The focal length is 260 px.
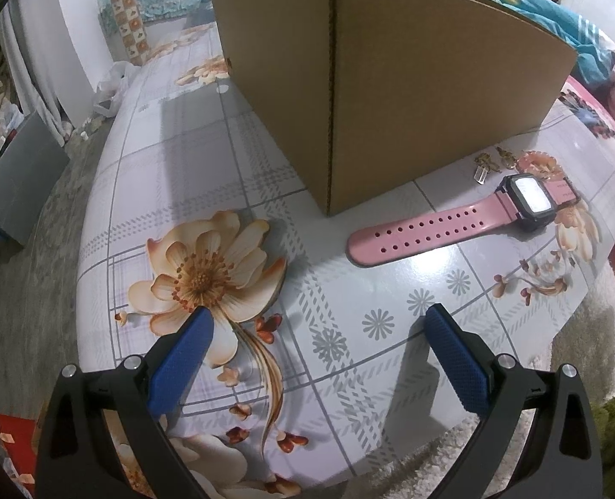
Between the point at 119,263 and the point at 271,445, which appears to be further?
the point at 119,263

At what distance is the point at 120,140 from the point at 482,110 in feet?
0.970

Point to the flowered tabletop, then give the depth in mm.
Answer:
[359,298], 121 mm

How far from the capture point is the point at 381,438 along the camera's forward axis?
0.090m

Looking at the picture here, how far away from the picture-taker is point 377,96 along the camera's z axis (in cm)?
7.9

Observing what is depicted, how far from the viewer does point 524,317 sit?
4.21 inches

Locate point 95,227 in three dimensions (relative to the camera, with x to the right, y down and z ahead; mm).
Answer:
(-153, -14, 142)

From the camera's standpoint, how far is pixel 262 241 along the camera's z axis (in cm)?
13.6

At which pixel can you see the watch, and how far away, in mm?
(457, 217), 136 mm

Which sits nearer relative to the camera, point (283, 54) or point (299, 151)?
point (283, 54)

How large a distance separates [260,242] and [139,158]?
0.137m

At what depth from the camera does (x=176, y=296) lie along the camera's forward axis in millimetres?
120

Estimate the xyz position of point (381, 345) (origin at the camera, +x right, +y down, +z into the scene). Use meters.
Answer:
(0.033, 0.044, 0.110)

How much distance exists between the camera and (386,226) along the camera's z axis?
135 mm

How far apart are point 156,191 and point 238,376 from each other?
12.9 centimetres

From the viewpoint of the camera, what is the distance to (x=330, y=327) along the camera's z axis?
0.378 feet

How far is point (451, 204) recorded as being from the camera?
0.466 ft

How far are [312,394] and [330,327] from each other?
1.25 inches

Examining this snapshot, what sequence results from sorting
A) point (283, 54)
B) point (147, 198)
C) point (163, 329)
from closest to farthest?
point (283, 54)
point (163, 329)
point (147, 198)
